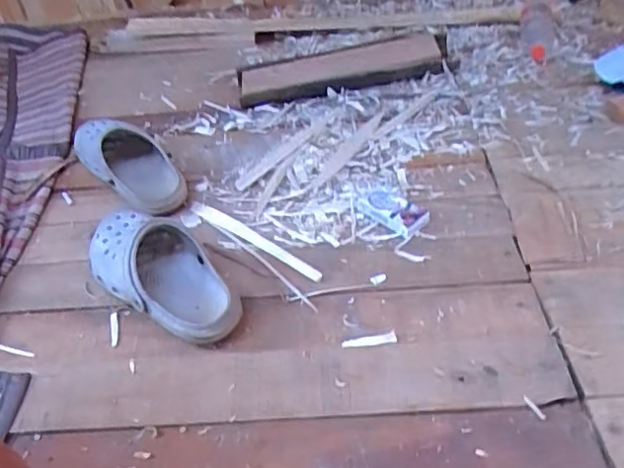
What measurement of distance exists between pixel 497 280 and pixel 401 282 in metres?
0.12

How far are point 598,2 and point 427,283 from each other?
919 mm

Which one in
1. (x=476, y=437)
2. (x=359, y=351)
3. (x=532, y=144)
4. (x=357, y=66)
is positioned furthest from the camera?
(x=357, y=66)

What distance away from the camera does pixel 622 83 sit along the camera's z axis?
0.99 metres

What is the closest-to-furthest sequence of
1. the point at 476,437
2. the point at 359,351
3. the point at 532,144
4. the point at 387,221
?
the point at 476,437 < the point at 359,351 < the point at 387,221 < the point at 532,144

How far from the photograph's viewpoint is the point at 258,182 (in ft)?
3.01

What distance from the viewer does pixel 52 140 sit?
1052 millimetres

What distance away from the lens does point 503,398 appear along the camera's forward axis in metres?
0.60

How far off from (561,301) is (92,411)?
554mm

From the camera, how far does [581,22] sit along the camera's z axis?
47.93 inches

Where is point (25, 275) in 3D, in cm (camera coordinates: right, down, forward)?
(-40.4, 5.9, 81.1)

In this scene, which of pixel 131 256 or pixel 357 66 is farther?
pixel 357 66

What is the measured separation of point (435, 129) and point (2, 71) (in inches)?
38.13

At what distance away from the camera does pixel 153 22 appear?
1301mm

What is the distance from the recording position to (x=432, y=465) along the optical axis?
0.56m

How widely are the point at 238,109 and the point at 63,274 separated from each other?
0.47 metres

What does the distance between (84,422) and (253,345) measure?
202mm

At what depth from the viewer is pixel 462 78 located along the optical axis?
1.11 m

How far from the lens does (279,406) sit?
0.62m

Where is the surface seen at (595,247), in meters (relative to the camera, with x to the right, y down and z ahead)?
(0.372, 0.017, 0.756)

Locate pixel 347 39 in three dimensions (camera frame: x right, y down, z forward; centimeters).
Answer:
(7.5, -41.9, 123.9)

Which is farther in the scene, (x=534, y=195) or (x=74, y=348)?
(x=534, y=195)
